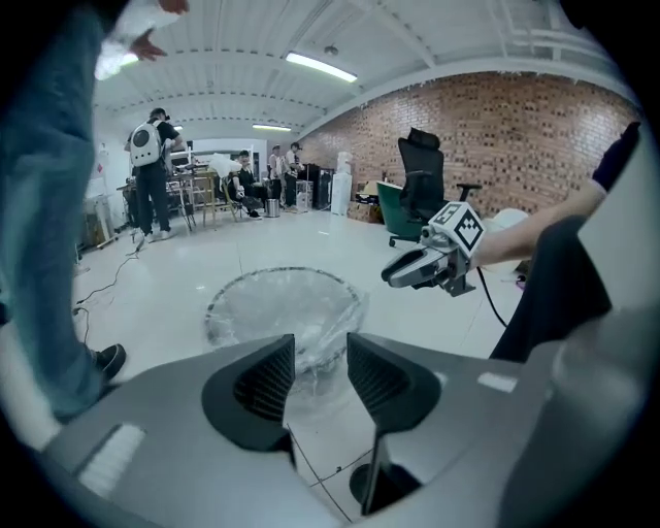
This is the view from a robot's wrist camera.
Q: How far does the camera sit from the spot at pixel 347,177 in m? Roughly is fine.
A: 2.8 metres
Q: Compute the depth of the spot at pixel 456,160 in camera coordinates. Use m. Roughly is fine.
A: 1.4 metres
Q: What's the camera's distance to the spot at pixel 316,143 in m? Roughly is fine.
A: 3.9 metres
